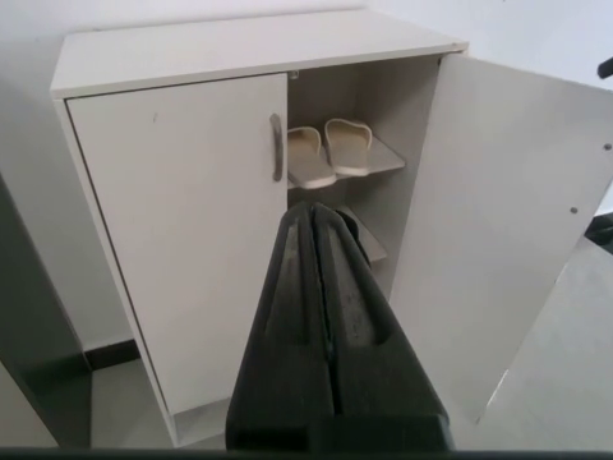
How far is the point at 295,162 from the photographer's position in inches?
25.97

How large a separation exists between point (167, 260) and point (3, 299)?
25.4 centimetres

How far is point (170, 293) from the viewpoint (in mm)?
558

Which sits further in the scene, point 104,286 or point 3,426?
point 104,286

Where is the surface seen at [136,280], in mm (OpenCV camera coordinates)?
(-221, 65, 526)

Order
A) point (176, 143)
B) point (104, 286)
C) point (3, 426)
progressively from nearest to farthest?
point (176, 143)
point (3, 426)
point (104, 286)

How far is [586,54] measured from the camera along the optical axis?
3.253 ft

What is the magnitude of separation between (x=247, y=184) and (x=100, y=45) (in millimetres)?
262

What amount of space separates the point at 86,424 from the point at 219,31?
0.766 m

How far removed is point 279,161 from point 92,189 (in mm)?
214

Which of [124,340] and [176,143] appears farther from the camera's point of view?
[124,340]

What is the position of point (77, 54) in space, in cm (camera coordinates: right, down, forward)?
(-27.6, -21.2, 48.4)

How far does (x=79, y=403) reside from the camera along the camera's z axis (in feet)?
2.558

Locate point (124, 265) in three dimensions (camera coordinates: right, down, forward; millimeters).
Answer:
(-229, 44, 509)

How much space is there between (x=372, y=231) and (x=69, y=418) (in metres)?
0.663

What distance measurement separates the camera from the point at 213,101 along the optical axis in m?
0.441

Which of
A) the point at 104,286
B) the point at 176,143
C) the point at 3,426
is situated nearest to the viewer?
the point at 176,143

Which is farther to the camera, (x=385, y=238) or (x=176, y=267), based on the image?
(x=385, y=238)

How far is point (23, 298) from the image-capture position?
2.022ft

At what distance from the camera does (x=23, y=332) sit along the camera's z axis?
59.0cm

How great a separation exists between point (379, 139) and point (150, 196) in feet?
1.425

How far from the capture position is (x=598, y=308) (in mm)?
1104

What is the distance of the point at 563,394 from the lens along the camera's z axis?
35.69 inches
